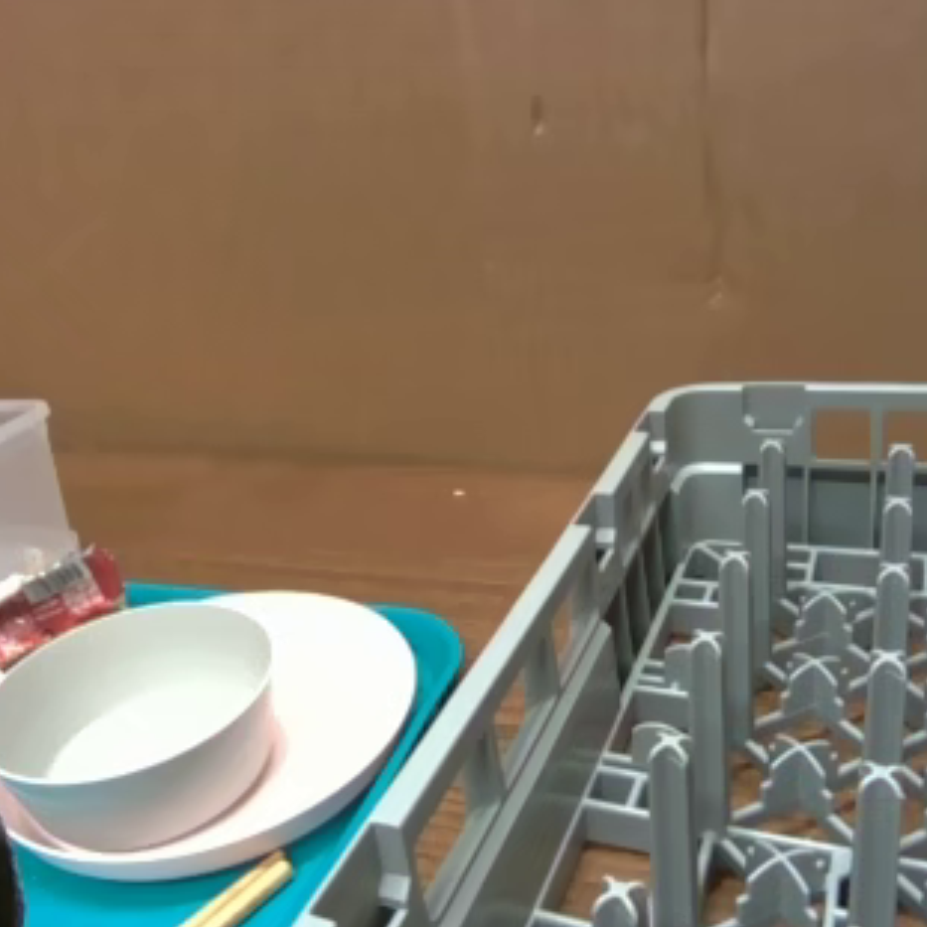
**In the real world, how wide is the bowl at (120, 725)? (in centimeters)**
approximately 11.6 cm

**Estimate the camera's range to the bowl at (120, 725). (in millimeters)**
approximately 432 mm

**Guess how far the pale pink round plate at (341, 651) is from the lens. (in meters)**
approximately 0.455 m

